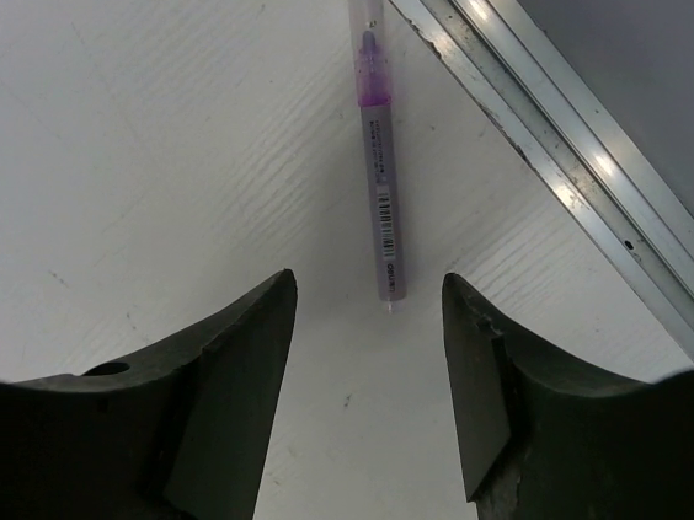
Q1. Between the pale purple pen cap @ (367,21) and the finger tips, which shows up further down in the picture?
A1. the finger tips

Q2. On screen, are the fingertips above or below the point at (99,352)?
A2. above

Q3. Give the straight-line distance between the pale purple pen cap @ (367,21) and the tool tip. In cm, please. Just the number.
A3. 9.4

